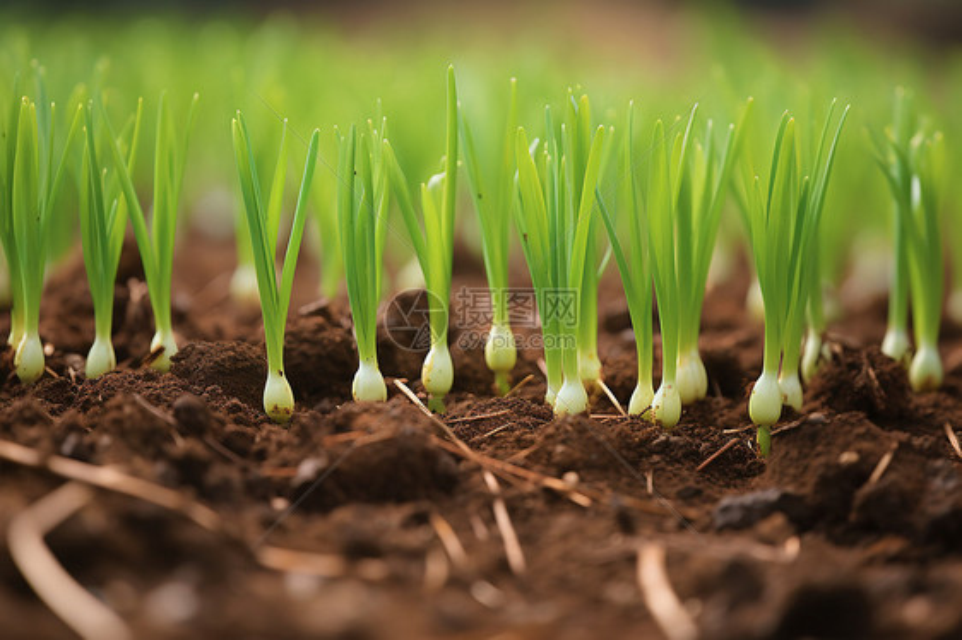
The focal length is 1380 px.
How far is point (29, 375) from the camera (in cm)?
42.0
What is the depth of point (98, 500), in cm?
31.9
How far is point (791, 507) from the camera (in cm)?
35.3
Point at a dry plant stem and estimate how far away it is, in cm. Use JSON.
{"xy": [490, 462], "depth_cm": 36.6}
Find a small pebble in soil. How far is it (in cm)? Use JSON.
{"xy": [759, 509], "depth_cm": 35.1}
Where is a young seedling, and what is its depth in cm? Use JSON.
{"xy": [786, 260], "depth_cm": 38.8}
